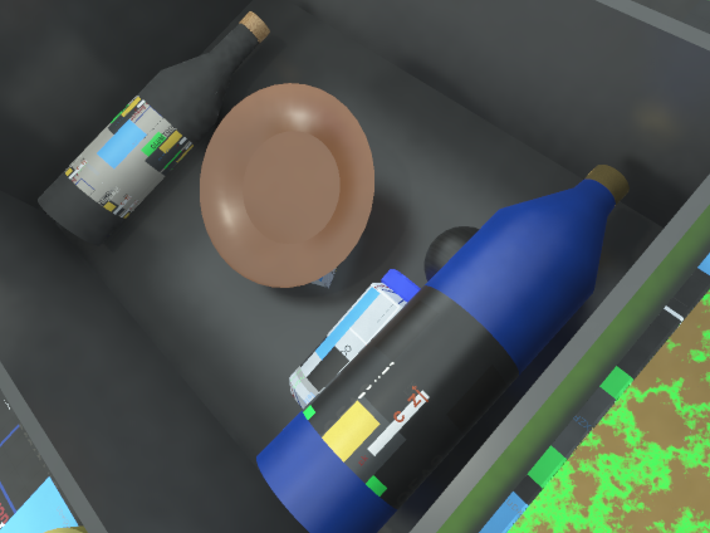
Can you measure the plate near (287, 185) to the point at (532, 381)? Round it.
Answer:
28 centimeters
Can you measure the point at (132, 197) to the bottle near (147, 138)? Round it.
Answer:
7 centimeters
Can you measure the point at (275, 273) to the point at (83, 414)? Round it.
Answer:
21 centimeters
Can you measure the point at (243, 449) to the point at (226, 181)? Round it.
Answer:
25 centimeters
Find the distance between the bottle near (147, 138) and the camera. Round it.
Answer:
62 centimeters
